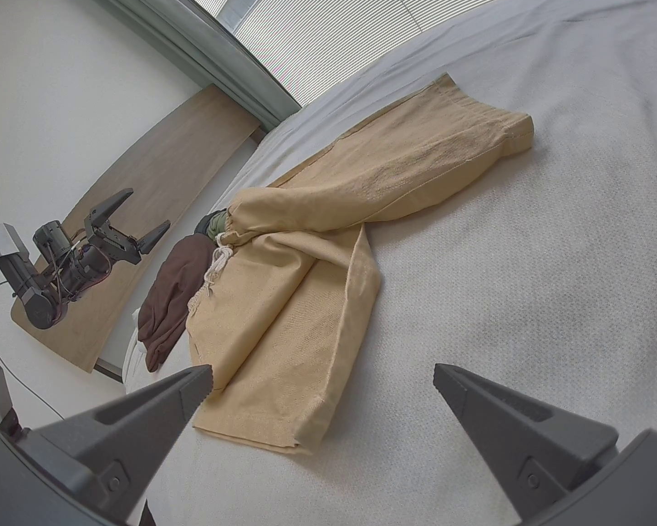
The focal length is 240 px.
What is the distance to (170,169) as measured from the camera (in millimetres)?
897

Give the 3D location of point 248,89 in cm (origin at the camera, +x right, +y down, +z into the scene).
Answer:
(-43.4, -93.5, 105.1)

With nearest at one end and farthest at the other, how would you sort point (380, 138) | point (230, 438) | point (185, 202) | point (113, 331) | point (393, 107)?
point (230, 438)
point (380, 138)
point (393, 107)
point (113, 331)
point (185, 202)

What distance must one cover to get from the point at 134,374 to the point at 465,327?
78.4 centimetres

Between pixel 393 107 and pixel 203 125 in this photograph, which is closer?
pixel 393 107

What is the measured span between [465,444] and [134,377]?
0.726 meters

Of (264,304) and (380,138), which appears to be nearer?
(264,304)

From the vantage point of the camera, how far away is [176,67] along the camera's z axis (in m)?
0.963

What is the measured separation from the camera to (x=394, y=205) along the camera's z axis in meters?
0.170

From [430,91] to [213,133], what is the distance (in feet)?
3.865

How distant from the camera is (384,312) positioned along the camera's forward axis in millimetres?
155

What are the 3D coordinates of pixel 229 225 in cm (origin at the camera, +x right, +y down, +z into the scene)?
(-18.3, -6.9, 41.3)

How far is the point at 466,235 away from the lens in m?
0.139

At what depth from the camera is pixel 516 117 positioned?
0.130 m

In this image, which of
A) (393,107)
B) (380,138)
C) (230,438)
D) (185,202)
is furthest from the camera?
(185,202)

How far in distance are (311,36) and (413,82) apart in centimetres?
96.5

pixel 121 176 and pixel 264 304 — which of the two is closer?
pixel 264 304

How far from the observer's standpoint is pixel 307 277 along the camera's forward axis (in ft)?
0.753

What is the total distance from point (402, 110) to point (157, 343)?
0.587 m

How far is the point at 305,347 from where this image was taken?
7.08 inches

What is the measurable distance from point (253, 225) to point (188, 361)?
23.2 cm

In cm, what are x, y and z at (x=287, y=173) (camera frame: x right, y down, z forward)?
(-8.5, -18.3, 45.9)

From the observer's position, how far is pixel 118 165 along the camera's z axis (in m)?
0.736
